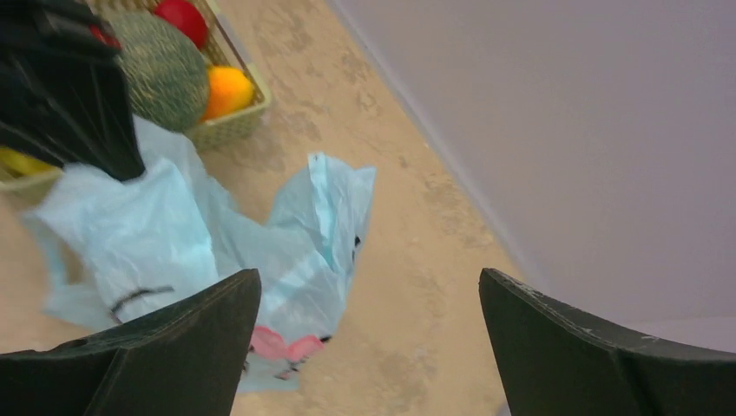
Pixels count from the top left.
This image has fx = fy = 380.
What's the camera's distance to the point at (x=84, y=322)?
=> 391 mm.
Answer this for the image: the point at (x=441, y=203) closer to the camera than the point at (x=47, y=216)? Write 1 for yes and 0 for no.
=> 0
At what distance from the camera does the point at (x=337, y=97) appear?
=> 638 mm.
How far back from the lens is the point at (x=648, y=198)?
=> 499 mm.
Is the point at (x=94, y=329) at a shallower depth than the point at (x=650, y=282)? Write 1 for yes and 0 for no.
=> 1
